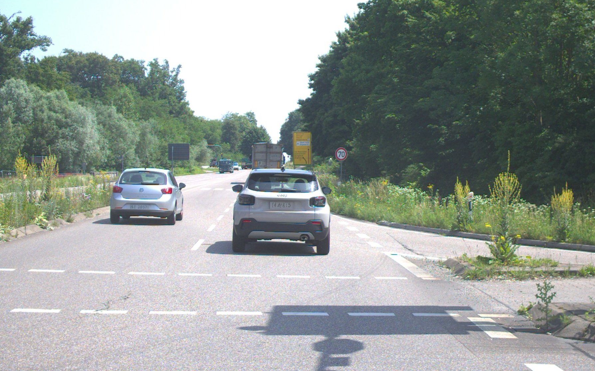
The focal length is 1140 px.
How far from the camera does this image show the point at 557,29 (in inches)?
1636

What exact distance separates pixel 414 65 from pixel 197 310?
40.2m

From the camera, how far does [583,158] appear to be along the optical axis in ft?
121

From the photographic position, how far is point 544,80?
125 feet

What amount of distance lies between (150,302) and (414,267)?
264 inches

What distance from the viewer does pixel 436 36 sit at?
1997 inches

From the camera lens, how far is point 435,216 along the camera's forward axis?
100ft

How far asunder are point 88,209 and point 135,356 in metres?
22.8

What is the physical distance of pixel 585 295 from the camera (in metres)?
14.7

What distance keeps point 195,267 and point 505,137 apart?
80.0 ft

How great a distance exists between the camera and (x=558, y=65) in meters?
37.2

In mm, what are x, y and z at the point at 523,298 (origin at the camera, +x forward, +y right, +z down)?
(14343, 2836, 1414)

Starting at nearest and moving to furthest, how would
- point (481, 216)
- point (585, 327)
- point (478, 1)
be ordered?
point (585, 327) < point (481, 216) < point (478, 1)

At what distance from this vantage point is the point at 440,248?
963 inches

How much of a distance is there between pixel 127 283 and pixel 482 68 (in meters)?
32.4

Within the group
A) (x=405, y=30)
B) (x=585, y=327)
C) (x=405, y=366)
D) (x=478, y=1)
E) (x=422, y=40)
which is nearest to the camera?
(x=405, y=366)

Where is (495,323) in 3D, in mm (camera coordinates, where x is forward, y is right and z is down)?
(11937, 2064, 1430)

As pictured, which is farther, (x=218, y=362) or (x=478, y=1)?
(x=478, y=1)

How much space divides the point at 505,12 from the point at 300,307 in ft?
98.3

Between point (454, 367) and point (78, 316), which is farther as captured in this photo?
point (78, 316)

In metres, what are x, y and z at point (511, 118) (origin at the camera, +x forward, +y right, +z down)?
(42.01, 7.90, -2.45)

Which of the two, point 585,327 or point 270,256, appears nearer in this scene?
point 585,327

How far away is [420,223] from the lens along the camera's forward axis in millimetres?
31004
